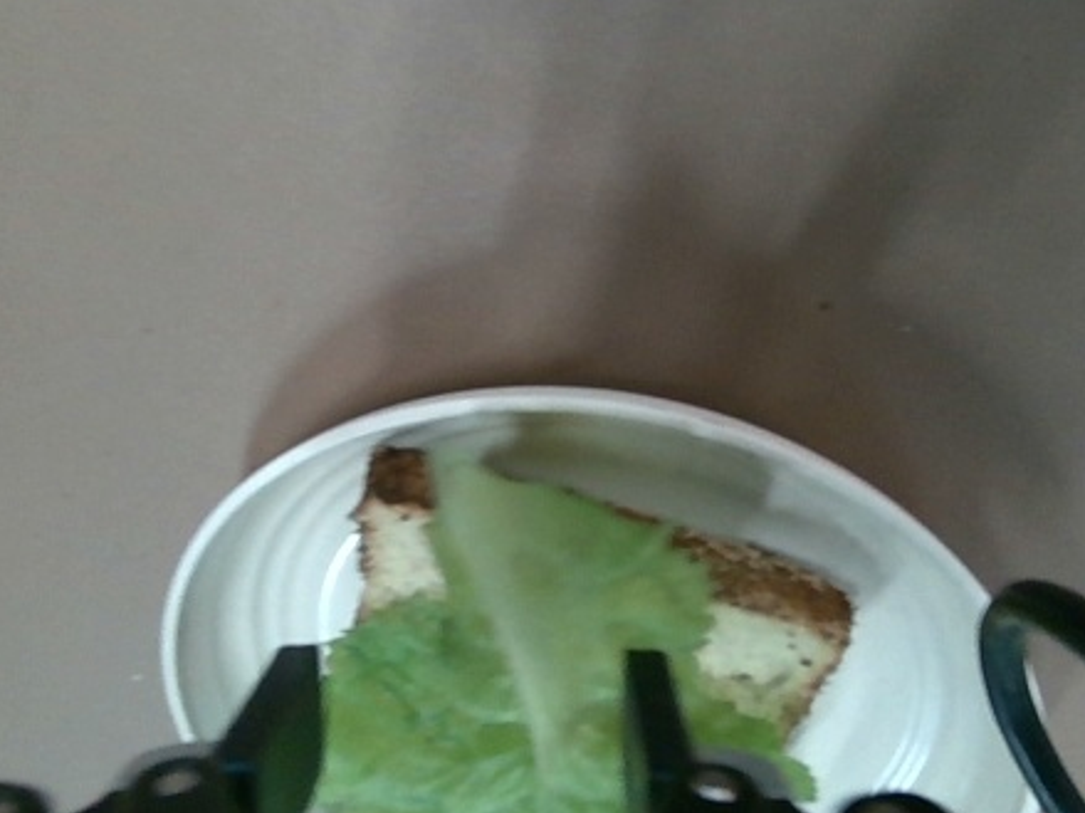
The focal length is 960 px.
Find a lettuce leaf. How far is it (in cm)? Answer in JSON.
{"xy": [475, 700], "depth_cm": 18.9}
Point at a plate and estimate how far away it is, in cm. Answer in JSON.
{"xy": [268, 572], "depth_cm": 21.9}
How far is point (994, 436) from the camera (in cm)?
18.9
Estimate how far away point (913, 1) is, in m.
0.152
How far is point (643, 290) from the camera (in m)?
0.187
